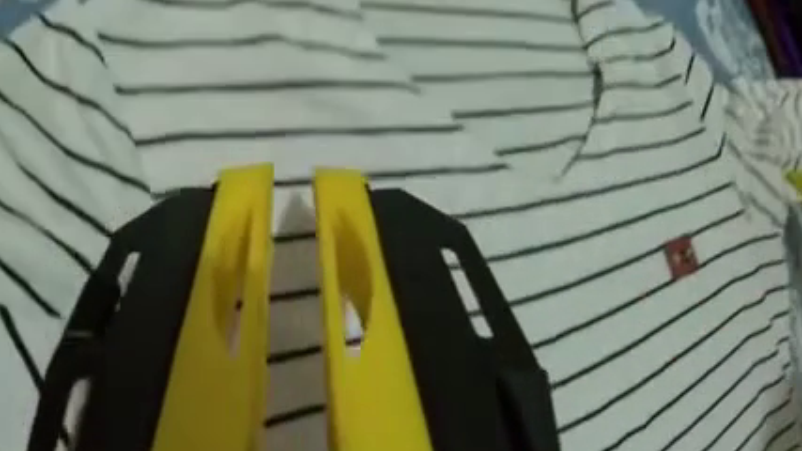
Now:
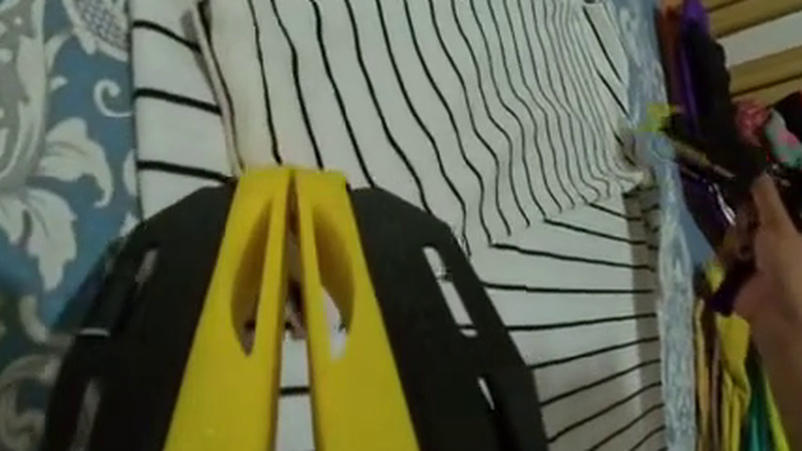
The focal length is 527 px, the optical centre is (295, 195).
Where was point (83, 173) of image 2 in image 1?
out of view
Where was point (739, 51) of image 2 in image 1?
out of view
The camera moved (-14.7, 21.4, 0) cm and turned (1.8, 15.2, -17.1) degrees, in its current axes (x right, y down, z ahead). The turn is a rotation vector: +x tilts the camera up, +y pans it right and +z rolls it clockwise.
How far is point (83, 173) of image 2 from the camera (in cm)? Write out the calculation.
Match in image 1: out of view, so can't triangulate
Depth ≈ 20.3 cm
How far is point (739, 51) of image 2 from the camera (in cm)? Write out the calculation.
Match in image 1: out of view, so can't triangulate
Depth ≈ 182.9 cm
